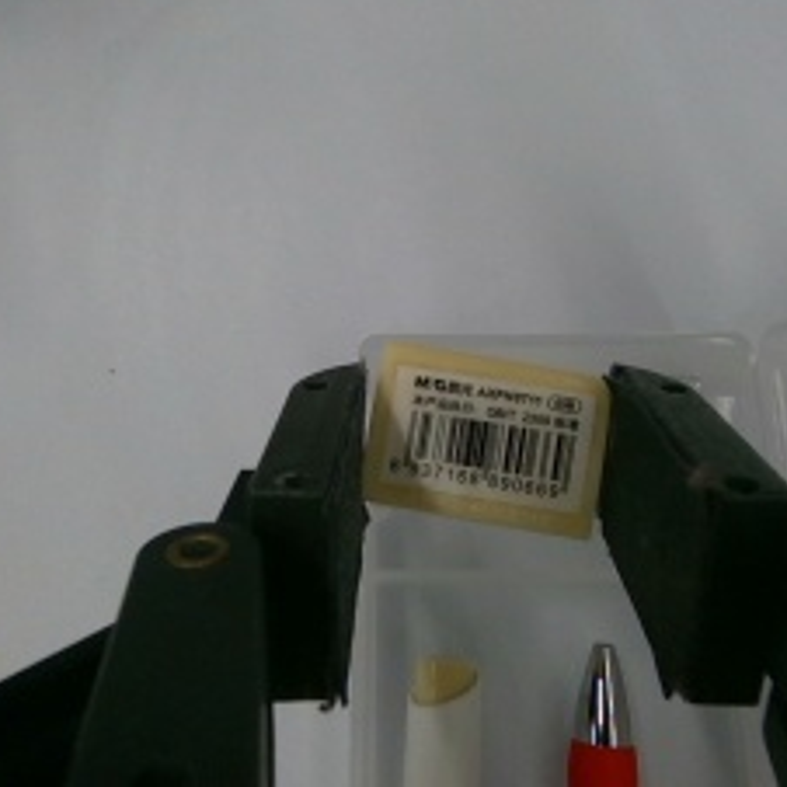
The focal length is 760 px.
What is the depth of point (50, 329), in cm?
16.3
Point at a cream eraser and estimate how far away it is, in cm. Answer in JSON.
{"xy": [482, 433], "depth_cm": 8.6}
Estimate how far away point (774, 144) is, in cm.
17.4
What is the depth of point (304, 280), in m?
0.166
